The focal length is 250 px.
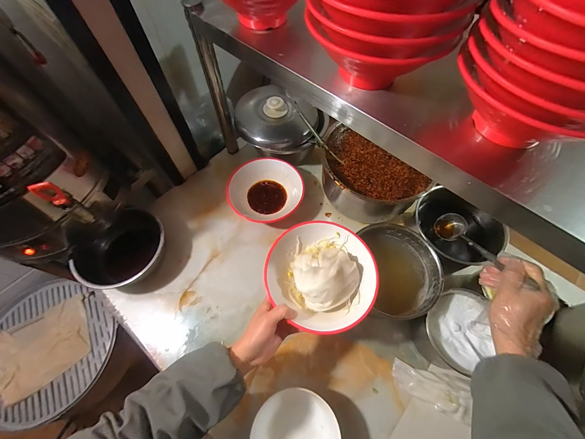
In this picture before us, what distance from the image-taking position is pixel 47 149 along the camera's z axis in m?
0.423

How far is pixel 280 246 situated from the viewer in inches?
18.97

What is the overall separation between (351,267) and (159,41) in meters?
0.826

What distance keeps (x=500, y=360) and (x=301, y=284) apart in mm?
291

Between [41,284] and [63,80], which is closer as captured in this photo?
[63,80]

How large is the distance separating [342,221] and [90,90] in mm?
705

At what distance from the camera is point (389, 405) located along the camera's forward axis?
0.522 m

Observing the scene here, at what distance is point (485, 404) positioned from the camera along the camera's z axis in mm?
331

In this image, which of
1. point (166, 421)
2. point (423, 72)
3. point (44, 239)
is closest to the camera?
point (166, 421)

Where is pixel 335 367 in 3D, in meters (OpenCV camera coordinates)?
(0.093, 0.320, 0.550)

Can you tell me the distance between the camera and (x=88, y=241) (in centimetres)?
58.6

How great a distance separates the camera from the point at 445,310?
53.9 cm

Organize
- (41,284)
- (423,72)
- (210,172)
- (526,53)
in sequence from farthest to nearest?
(41,284)
(210,172)
(423,72)
(526,53)

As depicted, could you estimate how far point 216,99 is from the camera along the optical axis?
26.25 inches

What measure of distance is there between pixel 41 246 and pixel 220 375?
46.4cm

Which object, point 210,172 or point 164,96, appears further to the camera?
point 210,172

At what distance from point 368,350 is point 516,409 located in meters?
0.287

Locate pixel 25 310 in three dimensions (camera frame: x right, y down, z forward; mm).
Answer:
(-1017, 346, 967)

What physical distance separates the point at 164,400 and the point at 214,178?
23.18 inches

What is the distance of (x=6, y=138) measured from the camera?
1.232 ft

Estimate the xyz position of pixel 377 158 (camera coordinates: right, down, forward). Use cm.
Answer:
(23.0, -16.3, 68.3)

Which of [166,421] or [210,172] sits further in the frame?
[210,172]

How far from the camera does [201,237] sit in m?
0.692
